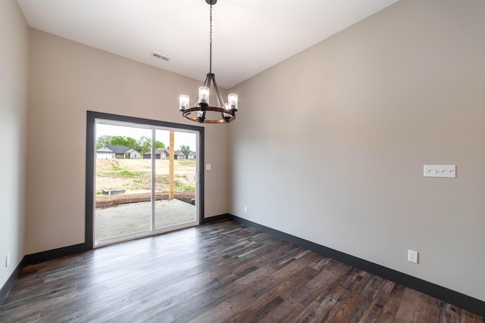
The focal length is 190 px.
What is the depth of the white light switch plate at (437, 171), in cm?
197.6
